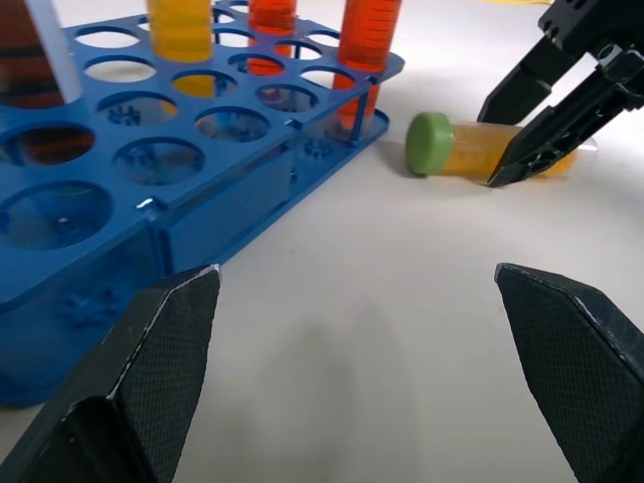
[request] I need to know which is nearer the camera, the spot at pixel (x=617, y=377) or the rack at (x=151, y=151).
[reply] the spot at pixel (x=617, y=377)
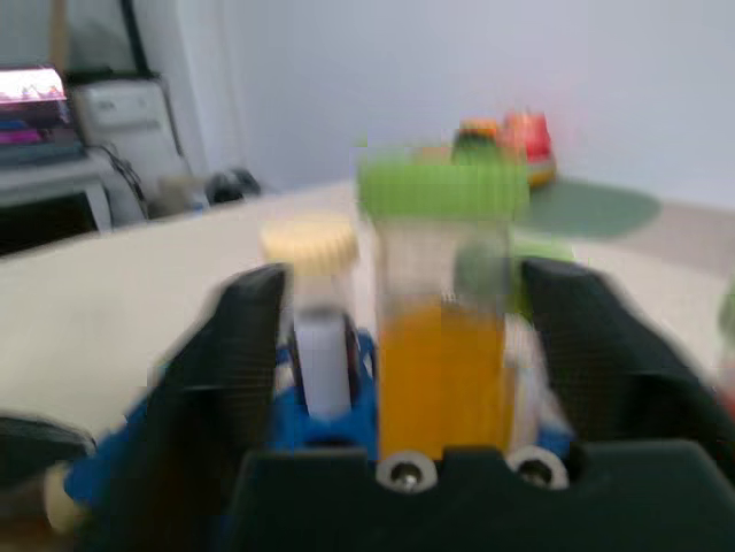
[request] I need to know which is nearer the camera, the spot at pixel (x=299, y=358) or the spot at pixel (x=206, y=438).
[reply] the spot at pixel (x=206, y=438)
